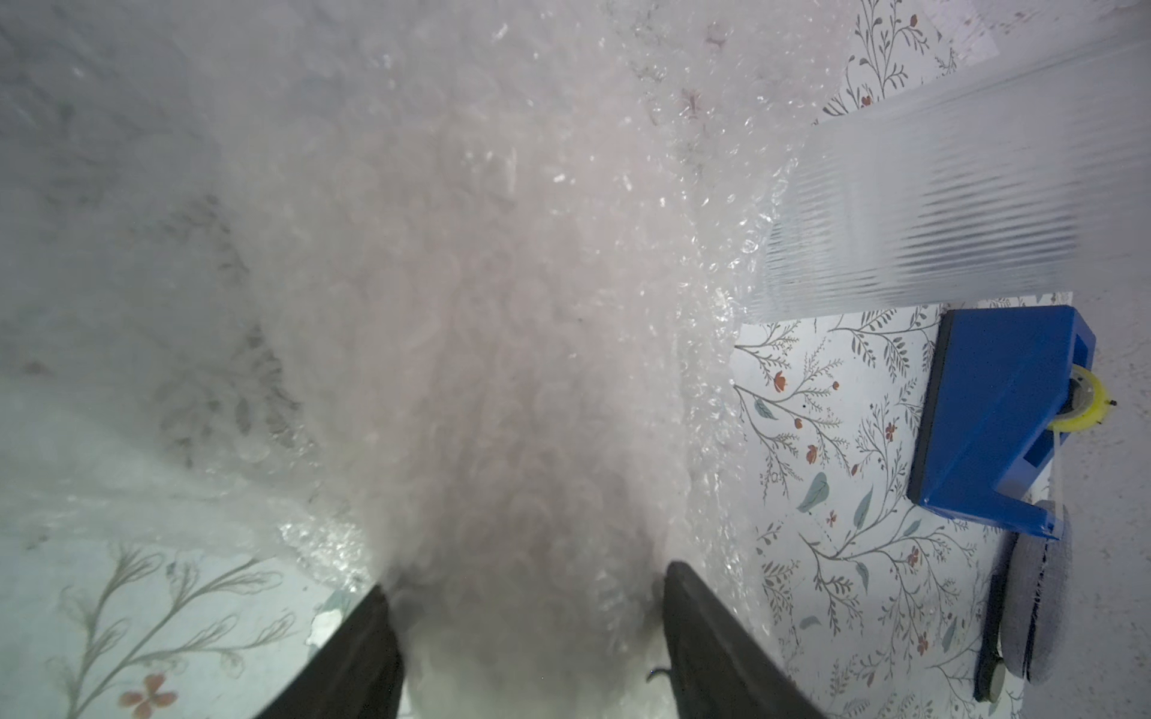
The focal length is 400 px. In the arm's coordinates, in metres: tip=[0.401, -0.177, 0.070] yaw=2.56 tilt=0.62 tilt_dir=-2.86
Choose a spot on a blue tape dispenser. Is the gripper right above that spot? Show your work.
Blue tape dispenser: pixel (997, 404)
Spot straight below the gripper: (479, 493)
Gap right in the picture ≈ 0.371 m
Gap up in the picture ≈ 0.015 m
Picture right, in the arm's axes = (cos(yaw), sin(yaw)) = (cos(2.56), sin(2.56)) = (-0.836, 0.549)
Picture up, in the arm's axes = (-sin(yaw), cos(yaw)) = (-0.549, -0.836)
Move = gap right × picture right + gap up × picture up = 0.371 × (-0.836, 0.549) + 0.015 × (-0.549, -0.836) = (-0.318, 0.191) m
Target = tip + move = (0.401, -0.177) + (-0.318, 0.191) = (0.083, 0.014) m
Length of the move = √((-0.318)² + 0.191²) = 0.371 m
Lined up (within 0.02 m)? 0.371 ≥ 0.02, so no
